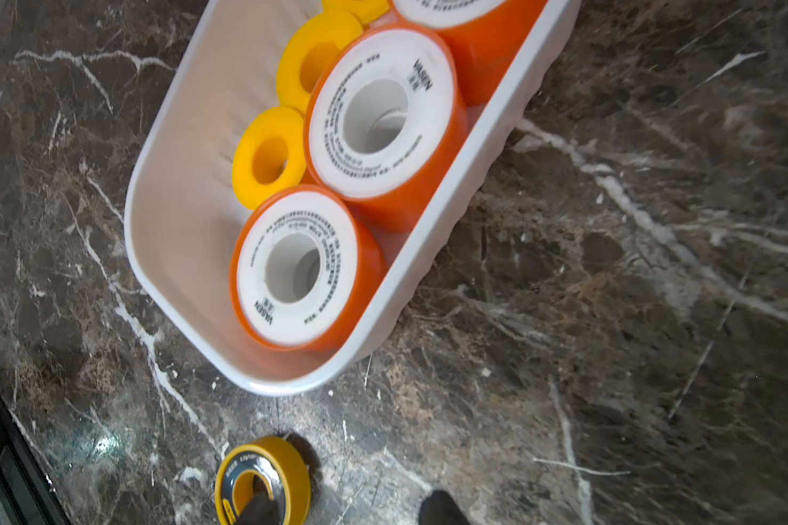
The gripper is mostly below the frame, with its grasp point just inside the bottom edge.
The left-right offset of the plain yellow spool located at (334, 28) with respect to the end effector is 10 millimetres left.
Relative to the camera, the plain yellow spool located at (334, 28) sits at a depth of 197 millimetres.
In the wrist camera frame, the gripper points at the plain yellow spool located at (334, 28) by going up.
